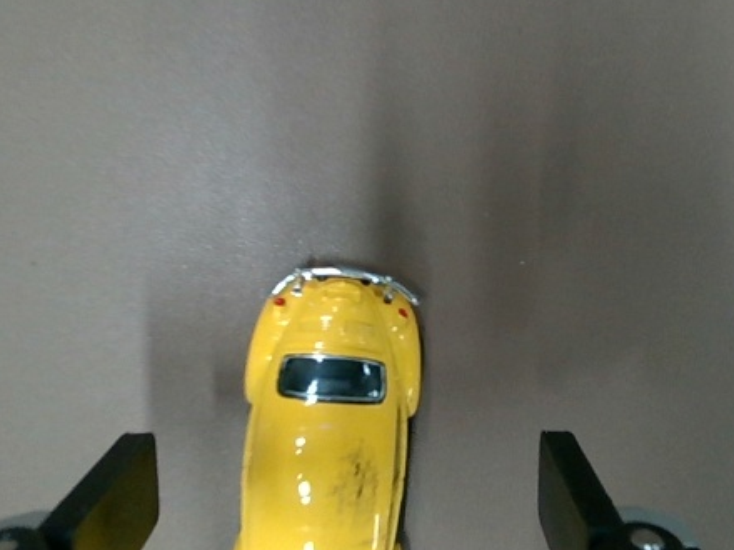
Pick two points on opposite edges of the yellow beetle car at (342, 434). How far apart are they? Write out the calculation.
True span ≈ 3.8 cm
Opposite edges: (249, 426), (406, 440)
Span in the image = √((406 − 249)² + (440 − 426)²) = 158 px
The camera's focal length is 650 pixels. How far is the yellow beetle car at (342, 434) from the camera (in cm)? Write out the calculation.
Distance = focal length × true span ÷ span in the image = 650 × 3.8 ÷ 158 = 15.6 cm
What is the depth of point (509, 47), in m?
0.175
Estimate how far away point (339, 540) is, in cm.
14.5
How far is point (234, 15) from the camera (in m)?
0.174
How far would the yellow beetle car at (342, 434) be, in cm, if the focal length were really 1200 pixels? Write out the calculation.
Distance = focal length × true span ÷ span in the image = 1200 × 3.8 ÷ 158 = 28.9 cm
